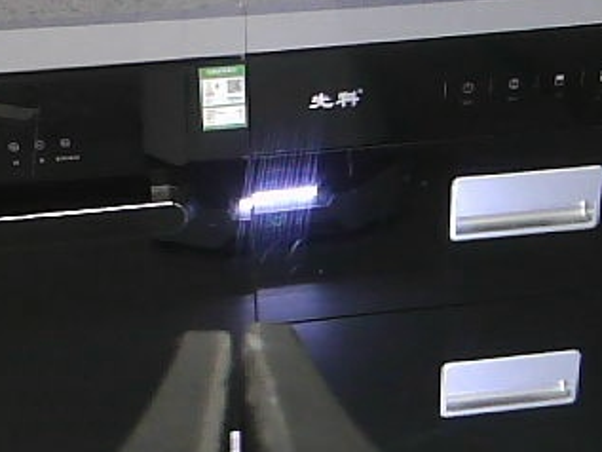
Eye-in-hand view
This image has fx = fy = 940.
The z-distance from the camera to the spot at [496, 38] is 91.9 cm.
The z-distance from the camera to the spot at [333, 232] is 98.9 cm.
The z-distance from the camera to the spot at [147, 130] is 89.6 cm.
The z-distance from the camera to the spot at [394, 335] is 106.7 cm.
The z-distance from the camera to the spot at [63, 363] is 99.9 cm.
The z-distance from the camera to the spot at [390, 187] is 97.6 cm.
